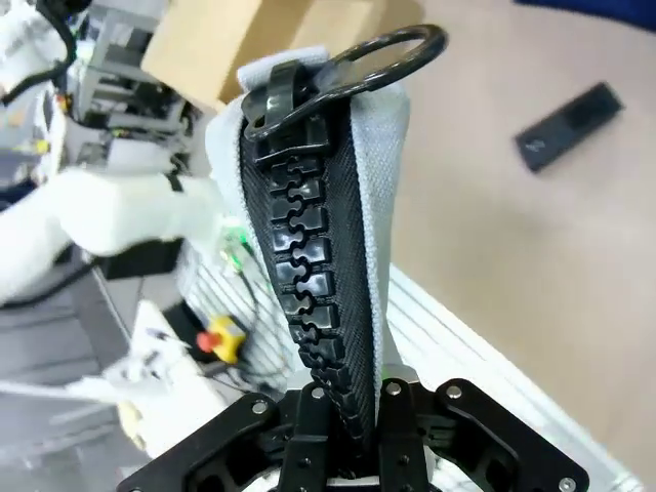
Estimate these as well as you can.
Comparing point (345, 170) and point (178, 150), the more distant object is point (178, 150).
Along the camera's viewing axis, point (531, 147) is 28.1 centimetres out.
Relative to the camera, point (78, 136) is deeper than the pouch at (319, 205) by 164.8 centimetres.
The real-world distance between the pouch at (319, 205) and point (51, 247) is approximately 54.4 centimetres.
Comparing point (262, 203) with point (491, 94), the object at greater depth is point (491, 94).
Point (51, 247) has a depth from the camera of 44.8 centimetres.
